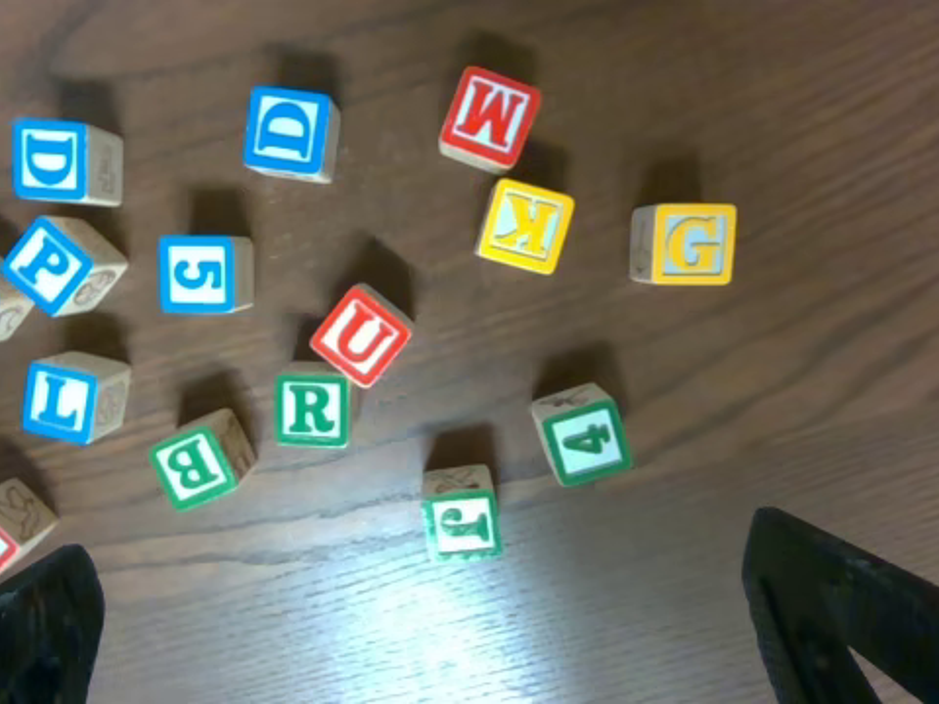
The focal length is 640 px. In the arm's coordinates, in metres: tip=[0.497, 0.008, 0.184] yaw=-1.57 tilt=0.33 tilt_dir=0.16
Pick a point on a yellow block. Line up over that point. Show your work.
Yellow block: at (531, 212)
Spot straight below the gripper: (426, 385)
Offset right in the image ~ 0.039 m
Offset up in the image ~ 0.072 m
Image right, in the arm's axes = (cos(yaw), sin(yaw)) = (cos(-1.57), sin(-1.57)) = (0.001, -1.000)
Image up, in the arm's axes = (-sin(yaw), cos(yaw)) = (1.000, 0.001)
Move = offset right * image right + offset up * image up = 0.039 * (0.001, -1.000) + 0.072 * (1.000, 0.001) = (0.072, -0.039) m
Goal = tip + move = (0.497, 0.008) + (0.072, -0.039) = (0.569, -0.031) m
Distance to move = sqrt(0.072**2 + (-0.039)**2) = 0.082 m
Lined up already (within 0.02 m)? 0.082 >= 0.02, so no
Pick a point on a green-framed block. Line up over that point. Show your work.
Green-framed block: at (578, 423)
Spot straight below the gripper: (426, 385)
Offset right in the image ~ 0.060 m
Offset up in the image ~ -0.009 m
Image right, in the arm's axes = (cos(yaw), sin(yaw)) = (cos(-1.57), sin(-1.57)) = (0.001, -1.000)
Image up, in the arm's axes = (-sin(yaw), cos(yaw)) = (1.000, 0.001)
Move = offset right * image right + offset up * image up = 0.060 * (0.001, -1.000) + (-0.009) * (1.000, 0.001) = (-0.009, -0.060) m
Goal = tip + move = (0.497, 0.008) + (-0.009, -0.060) = (0.488, -0.052) m
Distance to move = sqrt((-0.009)**2 + (-0.060)**2) = 0.061 m
Lined up already (within 0.02 m)? 0.061 >= 0.02, so no
